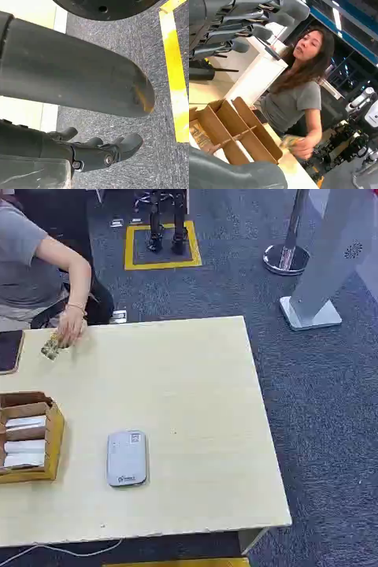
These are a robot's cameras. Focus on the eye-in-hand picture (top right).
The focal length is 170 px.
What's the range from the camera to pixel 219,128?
38.1 cm
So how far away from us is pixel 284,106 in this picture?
91.6 cm
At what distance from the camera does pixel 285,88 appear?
91.5 cm
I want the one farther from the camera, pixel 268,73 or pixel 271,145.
pixel 268,73
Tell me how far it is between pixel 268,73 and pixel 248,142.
33.9 cm
